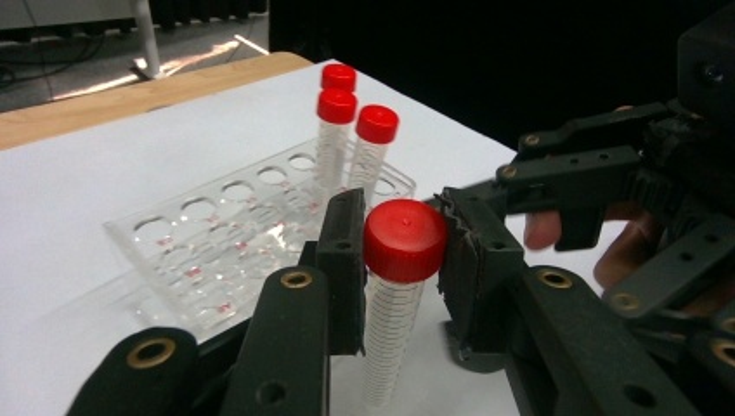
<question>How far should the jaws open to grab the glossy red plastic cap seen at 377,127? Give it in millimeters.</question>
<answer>19 mm</answer>
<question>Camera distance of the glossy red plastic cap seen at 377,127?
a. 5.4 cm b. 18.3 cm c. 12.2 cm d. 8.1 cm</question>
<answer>b.</answer>
